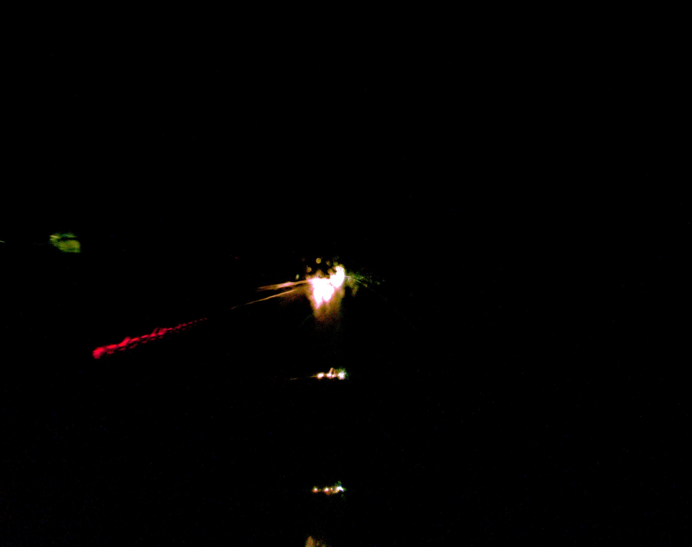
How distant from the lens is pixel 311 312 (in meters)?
10.2

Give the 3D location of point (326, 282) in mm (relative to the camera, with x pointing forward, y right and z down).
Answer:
(33589, -3227, 1380)

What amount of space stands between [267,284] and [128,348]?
1773cm

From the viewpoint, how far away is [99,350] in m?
2.34

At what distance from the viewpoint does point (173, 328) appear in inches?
129

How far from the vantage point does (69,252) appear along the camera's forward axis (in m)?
6.54

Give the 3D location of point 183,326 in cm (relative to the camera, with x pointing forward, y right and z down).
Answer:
(347, -224, 72)

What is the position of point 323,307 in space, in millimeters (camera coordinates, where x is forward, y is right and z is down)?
(11912, -1242, 1585)

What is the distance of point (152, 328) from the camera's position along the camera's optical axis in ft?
9.91

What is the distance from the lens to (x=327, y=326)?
25.1 ft

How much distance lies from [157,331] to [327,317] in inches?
243

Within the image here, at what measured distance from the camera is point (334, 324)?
7.89 metres

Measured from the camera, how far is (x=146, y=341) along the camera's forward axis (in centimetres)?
284

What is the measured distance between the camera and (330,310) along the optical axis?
420 inches
